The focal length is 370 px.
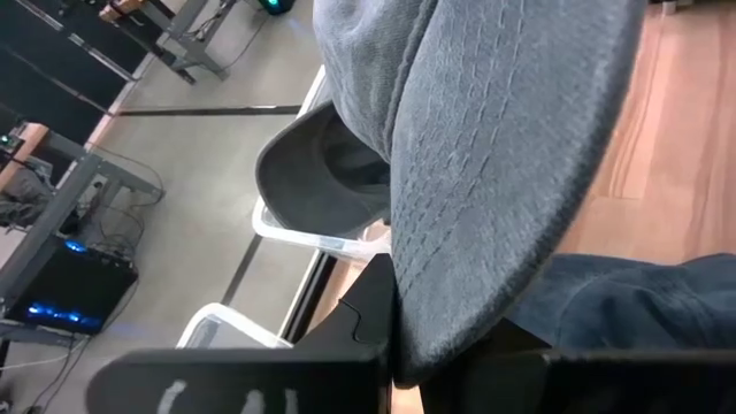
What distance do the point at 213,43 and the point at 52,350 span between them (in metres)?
2.60

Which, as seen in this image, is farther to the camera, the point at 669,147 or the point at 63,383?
the point at 63,383

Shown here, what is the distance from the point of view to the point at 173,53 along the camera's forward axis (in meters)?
3.22

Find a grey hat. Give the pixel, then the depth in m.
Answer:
(495, 150), 0.061 m

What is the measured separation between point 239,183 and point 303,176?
6.888ft

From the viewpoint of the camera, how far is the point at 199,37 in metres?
3.08

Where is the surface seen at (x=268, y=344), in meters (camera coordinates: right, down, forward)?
(-0.083, 0.110, 0.304)

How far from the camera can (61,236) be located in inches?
90.13

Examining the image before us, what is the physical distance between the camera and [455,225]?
0.07 meters

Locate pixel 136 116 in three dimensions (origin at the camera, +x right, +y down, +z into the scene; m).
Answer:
(-2.523, -1.008, 3.975)

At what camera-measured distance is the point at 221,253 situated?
2.11 m

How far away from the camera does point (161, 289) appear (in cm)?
224.7

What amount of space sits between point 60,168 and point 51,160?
0.07m

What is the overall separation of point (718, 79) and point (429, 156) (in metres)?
0.45

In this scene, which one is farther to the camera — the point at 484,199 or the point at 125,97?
the point at 125,97

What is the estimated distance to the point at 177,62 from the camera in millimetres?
3281

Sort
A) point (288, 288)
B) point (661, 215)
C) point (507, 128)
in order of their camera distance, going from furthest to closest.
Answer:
point (288, 288) → point (661, 215) → point (507, 128)

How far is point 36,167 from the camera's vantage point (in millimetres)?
2299

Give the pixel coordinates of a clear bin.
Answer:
(327, 243)
